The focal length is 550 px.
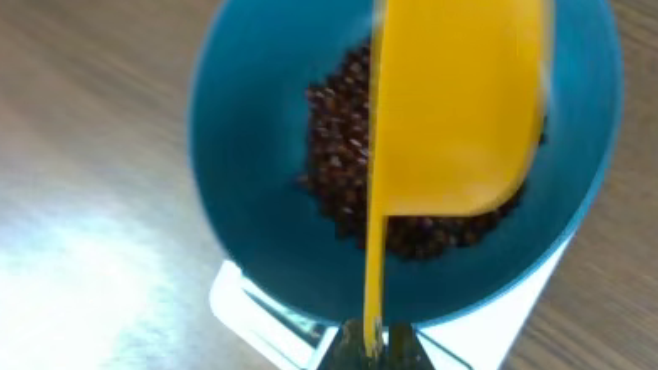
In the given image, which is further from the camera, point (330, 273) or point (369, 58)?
point (369, 58)

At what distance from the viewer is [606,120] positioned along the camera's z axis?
0.163 meters

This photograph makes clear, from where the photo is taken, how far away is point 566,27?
0.623 feet

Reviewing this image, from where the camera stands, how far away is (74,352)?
390 millimetres

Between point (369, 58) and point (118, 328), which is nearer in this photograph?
point (369, 58)

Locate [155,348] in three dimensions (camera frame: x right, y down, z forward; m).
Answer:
(-0.106, 0.101, 0.359)

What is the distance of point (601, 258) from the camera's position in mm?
246

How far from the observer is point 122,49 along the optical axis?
41.0 centimetres

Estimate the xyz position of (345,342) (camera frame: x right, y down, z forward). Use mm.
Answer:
(3, 24, 84)

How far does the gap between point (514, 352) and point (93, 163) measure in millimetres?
310

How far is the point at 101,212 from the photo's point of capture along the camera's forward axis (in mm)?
395

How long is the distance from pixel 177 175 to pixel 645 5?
0.958 ft

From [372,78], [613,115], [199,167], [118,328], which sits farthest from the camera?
[118,328]

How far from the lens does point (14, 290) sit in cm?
42.5

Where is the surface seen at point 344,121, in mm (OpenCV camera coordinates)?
(8, -31, 266)

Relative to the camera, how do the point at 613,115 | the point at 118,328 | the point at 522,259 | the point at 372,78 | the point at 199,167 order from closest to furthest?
the point at 613,115 → the point at 522,259 → the point at 199,167 → the point at 372,78 → the point at 118,328

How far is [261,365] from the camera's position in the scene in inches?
12.68

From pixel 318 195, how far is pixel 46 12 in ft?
1.070

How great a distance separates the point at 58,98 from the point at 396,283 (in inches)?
12.90

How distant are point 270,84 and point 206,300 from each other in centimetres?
15.0

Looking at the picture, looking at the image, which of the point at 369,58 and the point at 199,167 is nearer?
the point at 199,167

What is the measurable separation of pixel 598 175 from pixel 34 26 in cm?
45.9

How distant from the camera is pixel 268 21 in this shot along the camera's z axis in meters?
0.248
